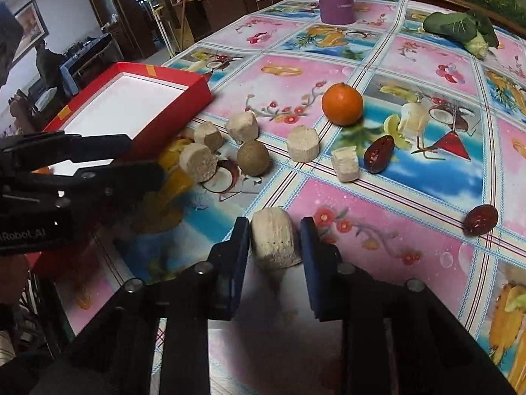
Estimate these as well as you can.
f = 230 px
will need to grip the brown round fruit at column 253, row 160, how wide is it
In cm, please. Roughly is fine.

2 cm

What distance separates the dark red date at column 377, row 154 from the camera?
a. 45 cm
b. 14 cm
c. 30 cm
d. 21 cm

b. 14 cm

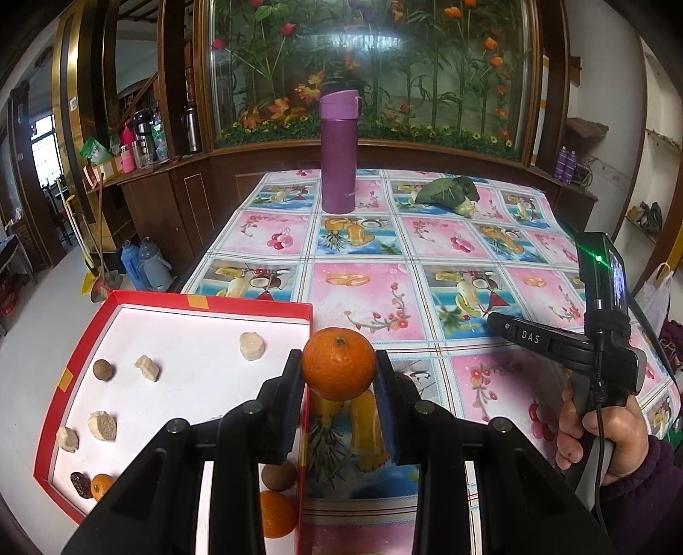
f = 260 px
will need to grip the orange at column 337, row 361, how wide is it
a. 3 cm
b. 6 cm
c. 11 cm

a. 3 cm

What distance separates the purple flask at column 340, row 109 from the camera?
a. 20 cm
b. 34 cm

b. 34 cm

